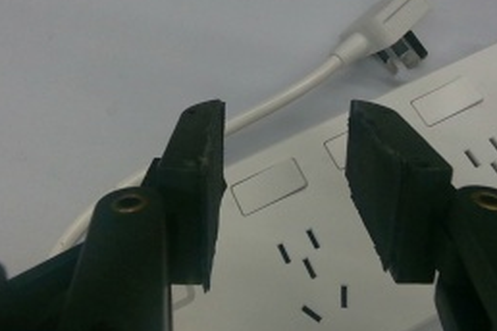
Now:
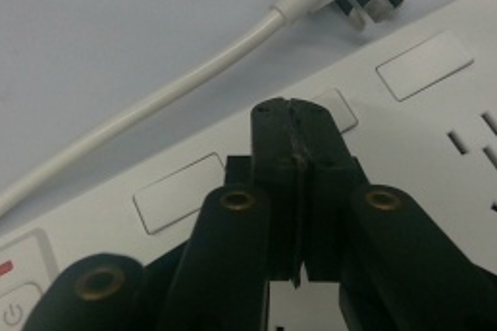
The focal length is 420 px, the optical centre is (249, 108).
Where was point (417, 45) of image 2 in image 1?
[441, 86]
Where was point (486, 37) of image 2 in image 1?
[492, 83]
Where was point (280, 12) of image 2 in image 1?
[339, 57]
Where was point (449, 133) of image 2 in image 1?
[466, 151]
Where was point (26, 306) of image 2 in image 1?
hidden
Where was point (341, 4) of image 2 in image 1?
[381, 55]
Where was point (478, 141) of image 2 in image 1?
[487, 157]
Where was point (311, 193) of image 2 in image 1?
moved
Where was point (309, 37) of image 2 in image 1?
[354, 78]
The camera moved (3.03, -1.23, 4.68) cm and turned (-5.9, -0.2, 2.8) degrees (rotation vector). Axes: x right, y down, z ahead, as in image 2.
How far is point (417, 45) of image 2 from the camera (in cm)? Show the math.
Same point in image 1: (441, 86)
Lens distortion: small
Without the rotation = (441, 86) rotated by (5.9, 0.2, -2.8) degrees = (443, 33)
Parallax in x = 443 - 417 = 26 px
Pixels from centre = 443 - 249 = 194 px
Depth = (focal length × move right - pixels from centre × move ahead) / parallax = (420 × 3.03 - 194 × 4.68) / 26 = (1272.6 - 907.92) / 26 = 364.68 / 26 = 14.0 cm
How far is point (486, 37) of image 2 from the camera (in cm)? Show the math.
Same point in image 1: (492, 83)
Lens distortion: small
Without the rotation = (492, 83) rotated by (5.9, 0.2, -2.8) degrees = (495, 27)
Parallax in y = 27 - 37 = -10 px
Pixels from centre = 27 - 108 = -81 px
Depth = (focal length × move down - pixels from centre × move ahead) / parallax = (420 × (-1.23) - (-81) × 4.68) / (-10) = (-516.6 - (-379.08)) / (-10) = -137.52 / (-10) = 13.8 cm
